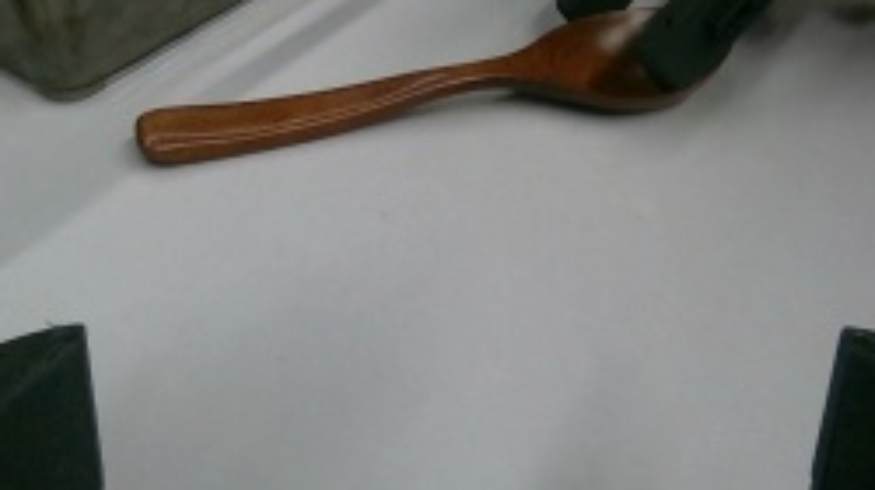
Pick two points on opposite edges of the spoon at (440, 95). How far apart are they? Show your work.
Real span ≈ 14.5 cm
Endpoints: (146, 149), (639, 60)
Apparent span = √((639 − 146)² + (149 − 60)²) = 501 px
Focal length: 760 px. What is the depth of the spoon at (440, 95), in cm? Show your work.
Distance = focal length × real span ÷ apparent span = 760 × 14.5 ÷ 501 = 22.0 cm
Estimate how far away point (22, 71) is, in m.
0.206
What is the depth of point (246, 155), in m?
0.205
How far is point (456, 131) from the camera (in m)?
0.222
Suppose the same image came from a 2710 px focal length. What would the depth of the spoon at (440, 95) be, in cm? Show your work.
Distance = focal length × real span ÷ apparent span = 2710 × 14.5 ÷ 501 = 78.4 cm
